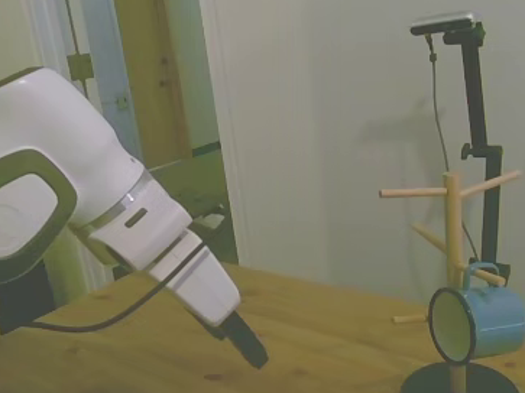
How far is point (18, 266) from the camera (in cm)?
43.4
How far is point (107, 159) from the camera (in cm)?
48.4
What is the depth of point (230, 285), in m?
0.49
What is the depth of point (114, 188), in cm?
48.6
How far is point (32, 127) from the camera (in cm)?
44.8
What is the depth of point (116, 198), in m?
0.49
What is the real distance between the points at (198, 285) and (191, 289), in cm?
0.7
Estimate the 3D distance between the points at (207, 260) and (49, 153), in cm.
15.3
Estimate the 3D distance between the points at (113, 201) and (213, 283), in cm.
11.0
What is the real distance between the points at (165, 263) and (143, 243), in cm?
2.5
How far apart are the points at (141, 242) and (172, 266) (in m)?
0.03
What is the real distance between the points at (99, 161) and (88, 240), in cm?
7.6
